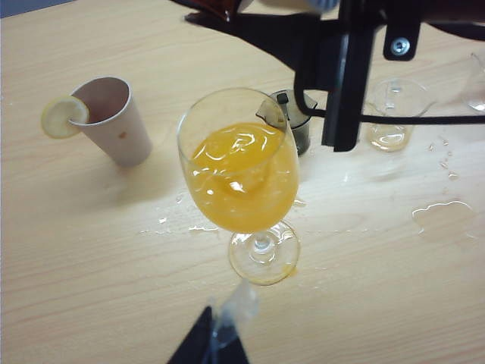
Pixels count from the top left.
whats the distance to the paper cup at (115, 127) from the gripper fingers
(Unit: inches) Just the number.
13.0

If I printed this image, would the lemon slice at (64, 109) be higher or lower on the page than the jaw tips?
Higher

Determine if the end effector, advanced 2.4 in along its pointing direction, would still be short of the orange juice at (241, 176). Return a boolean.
True

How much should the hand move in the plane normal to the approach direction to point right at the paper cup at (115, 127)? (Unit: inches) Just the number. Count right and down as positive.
(-5.5, 2.0)

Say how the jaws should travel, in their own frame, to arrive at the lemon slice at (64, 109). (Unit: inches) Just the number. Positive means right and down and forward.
(-7.4, 1.1, 11.4)

